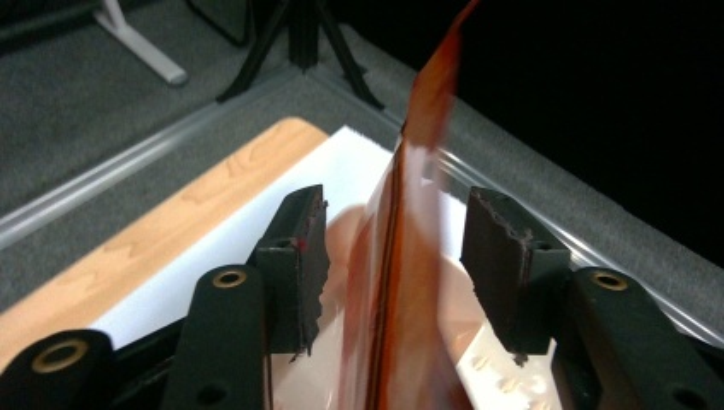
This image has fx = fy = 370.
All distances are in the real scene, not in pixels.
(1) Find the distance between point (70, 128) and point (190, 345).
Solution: Approximately 140.4 centimeters.
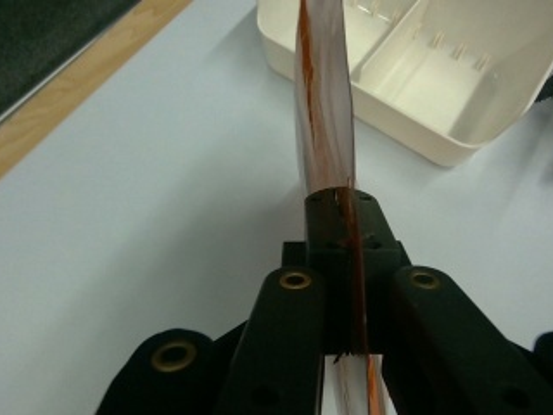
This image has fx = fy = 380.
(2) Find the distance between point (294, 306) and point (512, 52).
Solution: Approximately 38.3 centimeters.
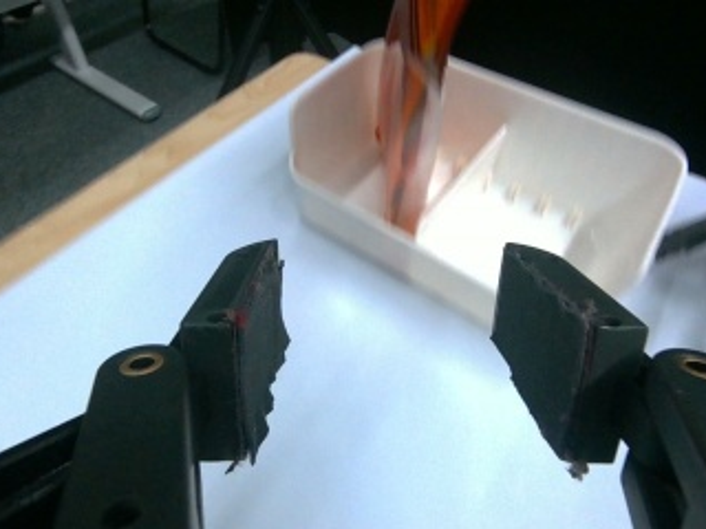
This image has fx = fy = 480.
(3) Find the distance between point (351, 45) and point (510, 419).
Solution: Approximately 156.7 centimeters.
